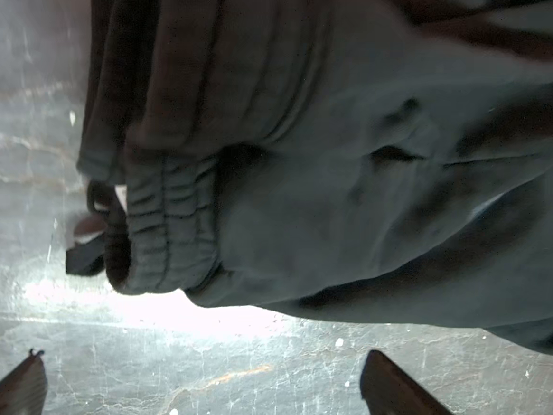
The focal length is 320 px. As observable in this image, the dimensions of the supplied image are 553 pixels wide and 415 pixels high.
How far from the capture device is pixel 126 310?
0.20m

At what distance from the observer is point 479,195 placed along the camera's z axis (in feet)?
0.75

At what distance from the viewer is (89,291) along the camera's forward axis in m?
0.19

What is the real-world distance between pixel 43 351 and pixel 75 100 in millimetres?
151

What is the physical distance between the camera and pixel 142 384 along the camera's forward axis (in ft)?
0.73

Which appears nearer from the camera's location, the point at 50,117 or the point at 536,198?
the point at 50,117

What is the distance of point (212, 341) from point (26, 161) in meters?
0.17

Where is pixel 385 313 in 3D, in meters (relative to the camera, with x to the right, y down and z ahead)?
(0.077, 0.073, 0.269)

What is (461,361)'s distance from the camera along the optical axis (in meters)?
0.37

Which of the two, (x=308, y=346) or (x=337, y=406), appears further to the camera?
(x=337, y=406)

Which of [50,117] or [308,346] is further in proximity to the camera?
[308,346]

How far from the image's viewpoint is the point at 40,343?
0.594ft

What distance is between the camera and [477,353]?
14.92 inches

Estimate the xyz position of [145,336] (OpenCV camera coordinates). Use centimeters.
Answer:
(-9.1, 8.4, 21.3)

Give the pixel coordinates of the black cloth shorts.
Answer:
(369, 126)

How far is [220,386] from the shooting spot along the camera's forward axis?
25.2 cm

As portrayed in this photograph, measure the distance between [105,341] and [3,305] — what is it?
0.07 meters

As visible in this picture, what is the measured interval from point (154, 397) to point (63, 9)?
24.4 centimetres
